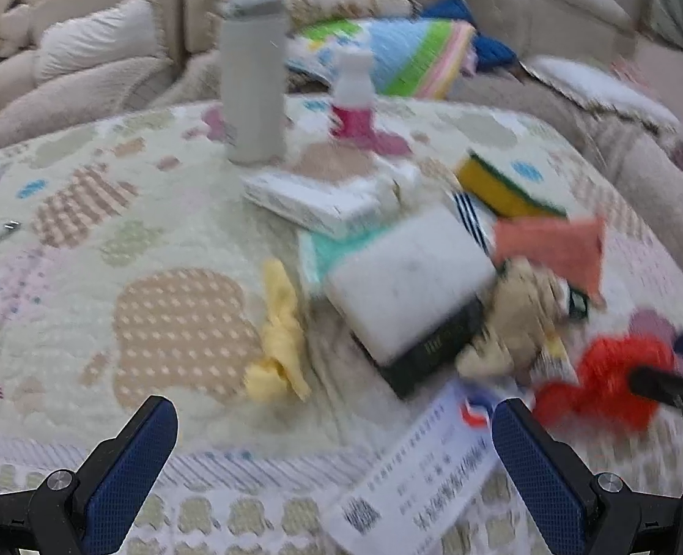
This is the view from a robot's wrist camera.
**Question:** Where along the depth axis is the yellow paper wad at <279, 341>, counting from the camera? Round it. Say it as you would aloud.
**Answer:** Eight inches

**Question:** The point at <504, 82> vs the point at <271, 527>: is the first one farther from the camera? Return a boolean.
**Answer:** True

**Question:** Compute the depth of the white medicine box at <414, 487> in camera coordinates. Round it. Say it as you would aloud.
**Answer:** Six inches

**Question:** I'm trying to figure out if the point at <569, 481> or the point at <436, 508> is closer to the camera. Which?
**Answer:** The point at <569, 481>

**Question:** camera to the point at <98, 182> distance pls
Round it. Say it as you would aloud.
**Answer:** Thirteen inches

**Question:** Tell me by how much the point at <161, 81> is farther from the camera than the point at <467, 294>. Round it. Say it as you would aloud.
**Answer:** Forty inches

